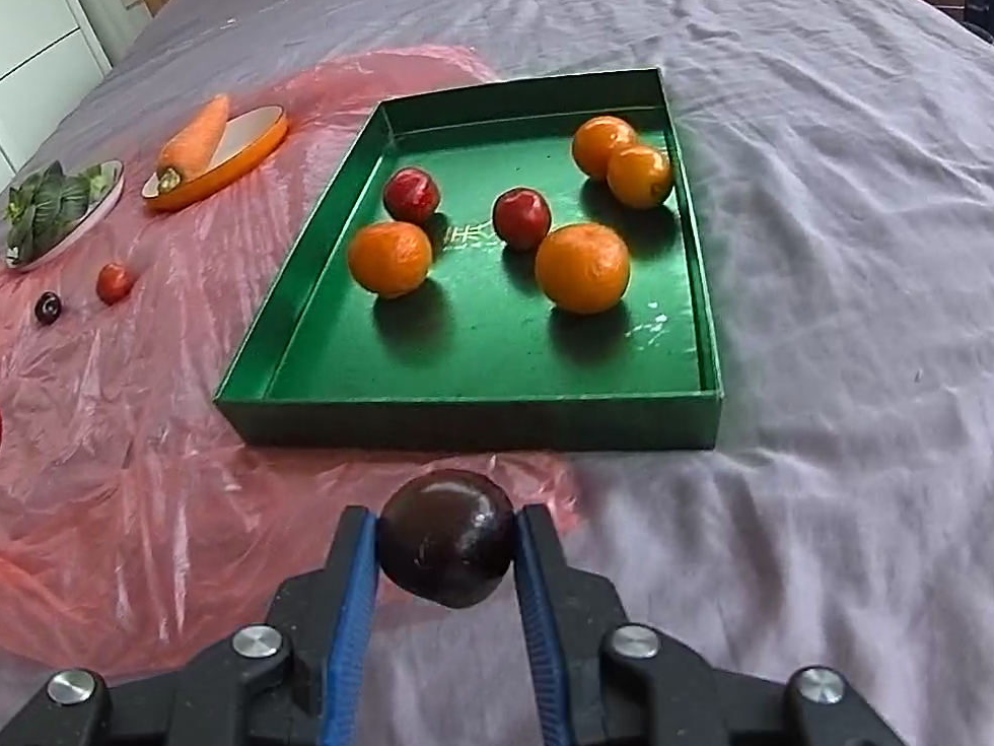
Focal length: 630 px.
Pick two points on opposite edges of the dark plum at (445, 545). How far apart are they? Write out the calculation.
Real size ≈ 2.7 cm
Edge pixels: (445, 469), (445, 606)
Size in pixels = 606 - 469 = 137 px
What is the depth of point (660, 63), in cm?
45.1
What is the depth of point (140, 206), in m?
0.600
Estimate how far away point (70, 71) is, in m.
1.594
